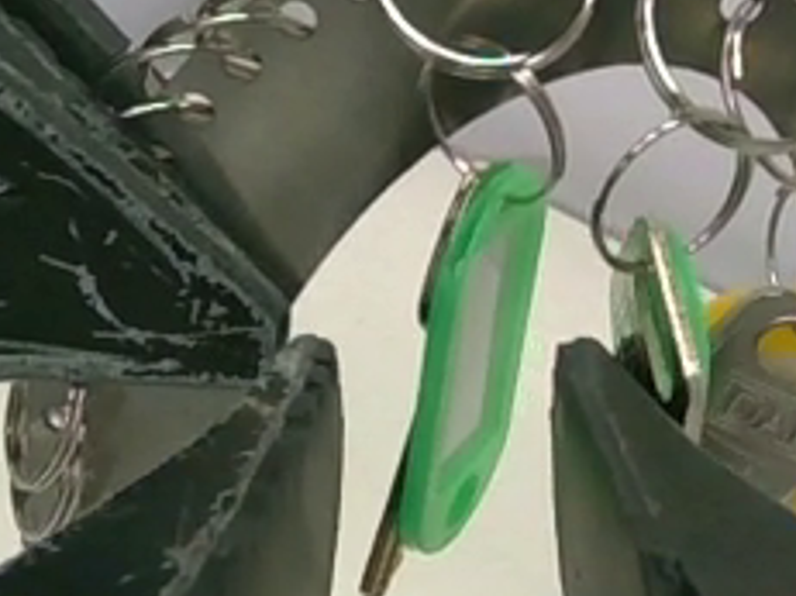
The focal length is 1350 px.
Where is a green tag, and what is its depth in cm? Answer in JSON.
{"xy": [497, 235], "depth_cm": 14.5}
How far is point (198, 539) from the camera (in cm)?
8.9
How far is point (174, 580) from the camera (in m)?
0.081
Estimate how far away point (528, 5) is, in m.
0.135
